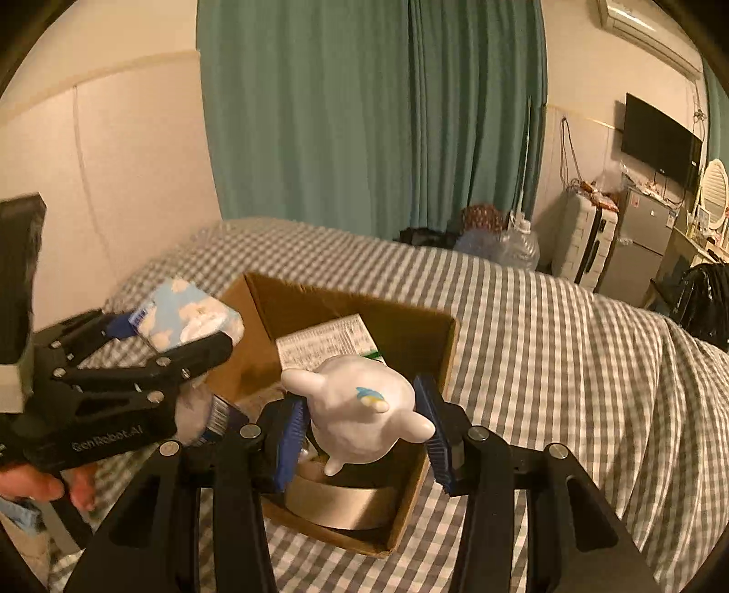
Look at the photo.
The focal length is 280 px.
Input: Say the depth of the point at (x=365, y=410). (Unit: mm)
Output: The camera is 88 mm from the point at (x=365, y=410).
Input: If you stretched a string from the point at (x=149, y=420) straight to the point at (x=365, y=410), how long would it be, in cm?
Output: 8.0 cm
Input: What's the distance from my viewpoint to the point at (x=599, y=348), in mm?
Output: Depth: 273 mm.
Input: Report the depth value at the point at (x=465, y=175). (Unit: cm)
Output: It's 179.3 cm away.
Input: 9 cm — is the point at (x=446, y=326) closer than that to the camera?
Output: Nope.
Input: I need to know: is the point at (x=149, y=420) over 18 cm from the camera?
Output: Nope.
